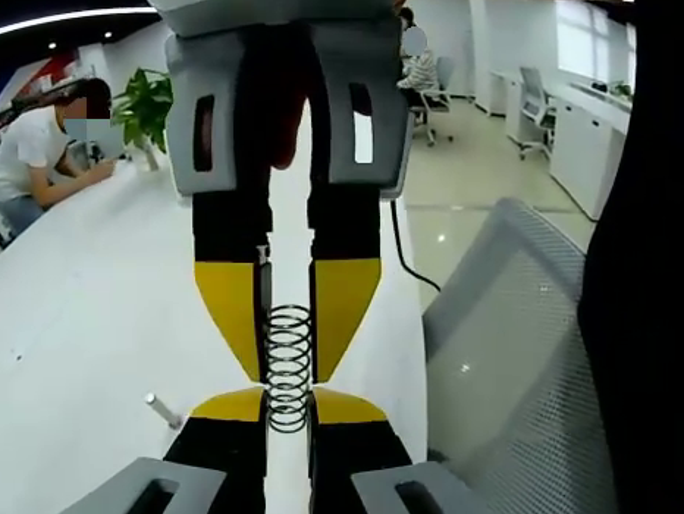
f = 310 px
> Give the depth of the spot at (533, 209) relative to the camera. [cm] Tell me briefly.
The spot at (533, 209) is at a depth of 22.6 centimeters.
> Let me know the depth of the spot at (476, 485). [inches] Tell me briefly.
The depth of the spot at (476, 485) is 7.8 inches.
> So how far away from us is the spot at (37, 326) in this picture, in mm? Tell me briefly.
From where the picture was taken, the spot at (37, 326) is about 326 millimeters away.
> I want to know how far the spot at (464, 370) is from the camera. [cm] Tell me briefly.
The spot at (464, 370) lies at roughly 27.7 centimeters from the camera.
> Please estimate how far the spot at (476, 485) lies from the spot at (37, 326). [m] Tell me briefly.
distance from the spot at (476, 485) to the spot at (37, 326) is roughly 0.652 meters
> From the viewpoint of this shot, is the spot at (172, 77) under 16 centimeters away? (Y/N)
Y.
